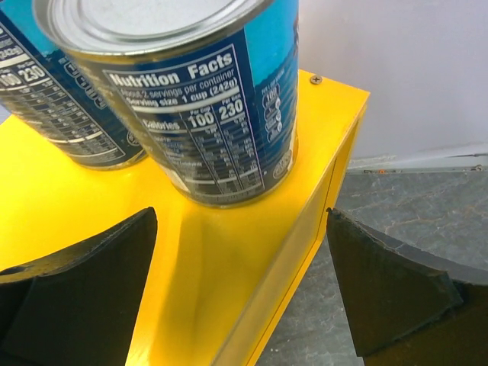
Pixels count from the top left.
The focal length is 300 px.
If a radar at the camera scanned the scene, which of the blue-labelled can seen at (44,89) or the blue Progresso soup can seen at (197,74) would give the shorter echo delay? the blue Progresso soup can
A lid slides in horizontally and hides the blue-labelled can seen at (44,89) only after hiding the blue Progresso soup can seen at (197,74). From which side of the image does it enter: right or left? right
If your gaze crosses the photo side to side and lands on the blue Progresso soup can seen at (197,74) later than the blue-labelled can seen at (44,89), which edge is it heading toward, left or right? right
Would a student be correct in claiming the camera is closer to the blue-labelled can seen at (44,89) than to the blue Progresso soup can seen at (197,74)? no
